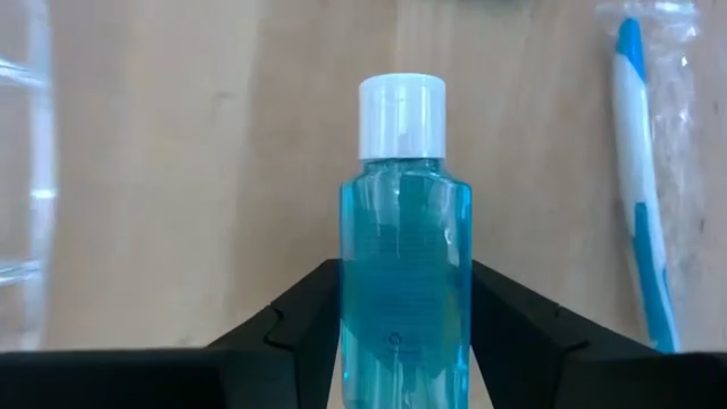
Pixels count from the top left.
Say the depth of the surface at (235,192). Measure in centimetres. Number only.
13.2
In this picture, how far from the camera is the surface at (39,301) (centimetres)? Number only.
13.6
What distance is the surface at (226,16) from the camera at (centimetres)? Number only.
12.8
